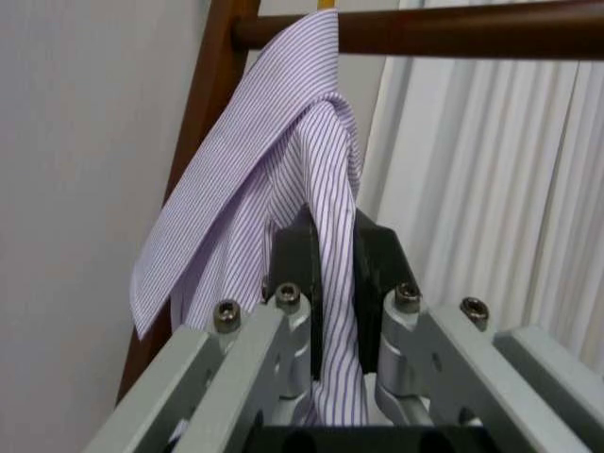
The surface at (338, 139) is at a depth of fourteen centimetres.
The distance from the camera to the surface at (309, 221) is twelve centimetres.
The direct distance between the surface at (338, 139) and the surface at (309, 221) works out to three centimetres.
